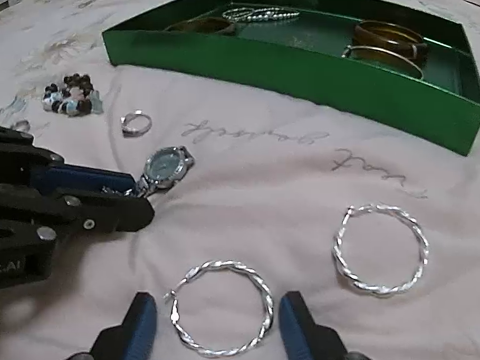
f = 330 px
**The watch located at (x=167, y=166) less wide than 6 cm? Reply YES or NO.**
YES

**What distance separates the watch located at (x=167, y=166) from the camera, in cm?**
Roughly 15.9 cm

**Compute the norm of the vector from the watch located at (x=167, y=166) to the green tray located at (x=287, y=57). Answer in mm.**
Roughly 99 mm

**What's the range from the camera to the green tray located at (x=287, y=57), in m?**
Roughly 0.176 m

